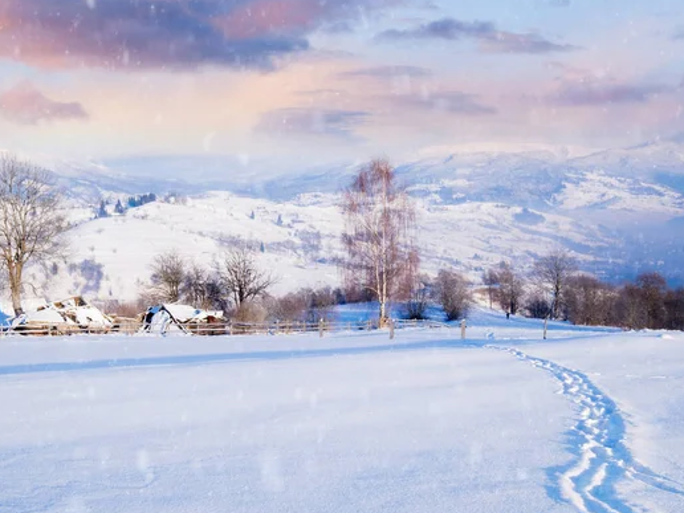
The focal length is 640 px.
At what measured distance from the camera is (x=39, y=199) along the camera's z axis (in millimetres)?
39873

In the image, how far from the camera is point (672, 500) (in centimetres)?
587

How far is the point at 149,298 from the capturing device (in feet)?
211

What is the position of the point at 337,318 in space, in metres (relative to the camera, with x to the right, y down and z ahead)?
(-0.45, 6.16, 63.71)

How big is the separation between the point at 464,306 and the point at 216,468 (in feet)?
214

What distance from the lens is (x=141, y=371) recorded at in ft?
56.7

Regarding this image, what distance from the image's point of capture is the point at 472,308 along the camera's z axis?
247ft

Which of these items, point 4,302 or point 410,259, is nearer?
point 410,259

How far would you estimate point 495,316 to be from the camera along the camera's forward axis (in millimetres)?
73340

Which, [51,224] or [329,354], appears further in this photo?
[51,224]

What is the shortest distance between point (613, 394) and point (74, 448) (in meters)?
9.41

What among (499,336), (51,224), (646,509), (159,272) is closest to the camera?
(646,509)

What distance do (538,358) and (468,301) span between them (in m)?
56.0

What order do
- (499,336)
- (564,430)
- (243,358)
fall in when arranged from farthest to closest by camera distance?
(499,336) > (243,358) > (564,430)

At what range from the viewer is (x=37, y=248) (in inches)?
1576

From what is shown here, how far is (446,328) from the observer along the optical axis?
4110 cm

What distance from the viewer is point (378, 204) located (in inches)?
1416

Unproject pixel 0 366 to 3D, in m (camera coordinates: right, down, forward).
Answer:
(-11.11, 3.58, 20.96)

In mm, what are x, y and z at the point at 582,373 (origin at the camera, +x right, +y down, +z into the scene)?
(5864, 2843, 15712)

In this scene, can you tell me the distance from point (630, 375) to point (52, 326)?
33882 millimetres

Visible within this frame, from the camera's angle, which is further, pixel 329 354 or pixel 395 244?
pixel 395 244

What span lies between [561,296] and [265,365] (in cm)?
6655

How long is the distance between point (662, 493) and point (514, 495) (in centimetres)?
138
